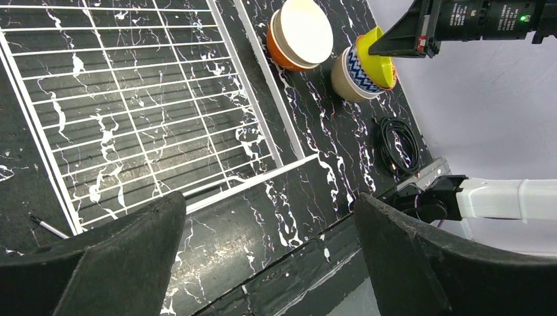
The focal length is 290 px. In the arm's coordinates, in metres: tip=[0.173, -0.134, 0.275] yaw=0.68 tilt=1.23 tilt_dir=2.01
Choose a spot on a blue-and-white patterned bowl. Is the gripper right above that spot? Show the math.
Blue-and-white patterned bowl: pixel (360, 79)
Going straight down, the gripper lands at: (155, 221)
Gap right in the image ≈ 0.315 m
Gap up in the image ≈ 0.269 m
Image right, in the arm's axes = (cos(yaw), sin(yaw)) = (cos(0.68), sin(0.68)) = (0.778, 0.629)
Image up, in the arm's axes = (-sin(yaw), cos(yaw)) = (-0.629, 0.778)
Move = gap right × image right + gap up × image up = 0.315 × (0.778, 0.629) + 0.269 × (-0.629, 0.778) = (0.076, 0.407) m
New position = tip + move = (0.173, -0.134) + (0.076, 0.407) = (0.249, 0.273) m
Distance to move = √(0.076² + 0.407²) = 0.414 m
Lined up (within 0.02 m)? 0.414 ≥ 0.02, so no
